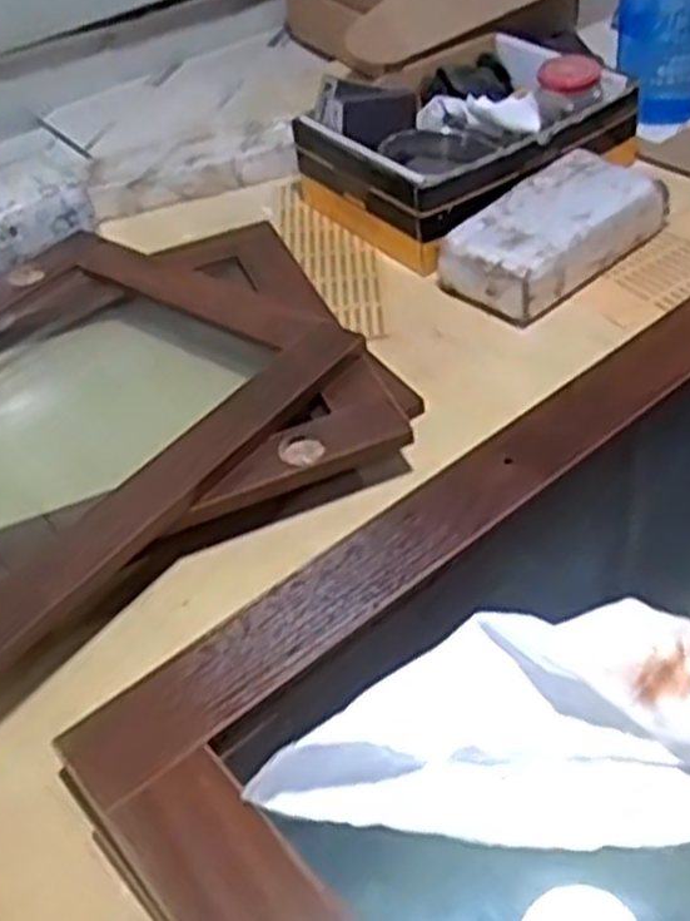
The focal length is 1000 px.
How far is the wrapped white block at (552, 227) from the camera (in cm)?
94.6
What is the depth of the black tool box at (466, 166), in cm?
104.1
